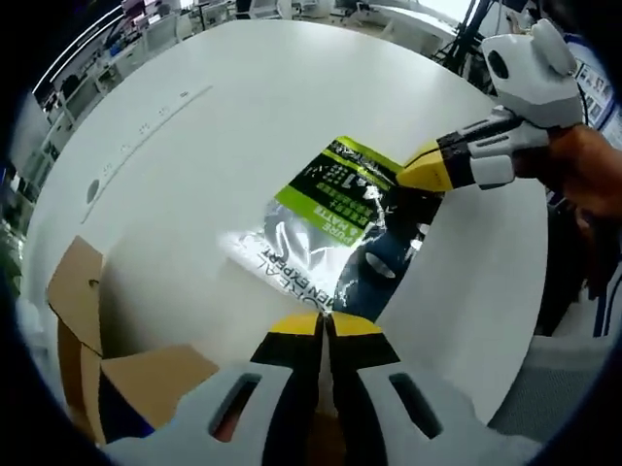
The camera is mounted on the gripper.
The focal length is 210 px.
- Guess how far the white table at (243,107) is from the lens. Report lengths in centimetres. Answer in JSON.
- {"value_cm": 20.3}
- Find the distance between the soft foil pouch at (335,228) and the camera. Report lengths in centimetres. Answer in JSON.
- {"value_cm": 15.1}
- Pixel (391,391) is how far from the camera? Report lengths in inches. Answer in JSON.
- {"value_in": 1.7}
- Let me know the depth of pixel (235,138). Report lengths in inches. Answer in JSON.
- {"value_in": 7.2}
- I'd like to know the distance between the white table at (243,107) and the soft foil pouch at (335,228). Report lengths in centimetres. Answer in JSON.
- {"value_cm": 18.2}
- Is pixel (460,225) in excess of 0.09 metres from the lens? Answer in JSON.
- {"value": true}
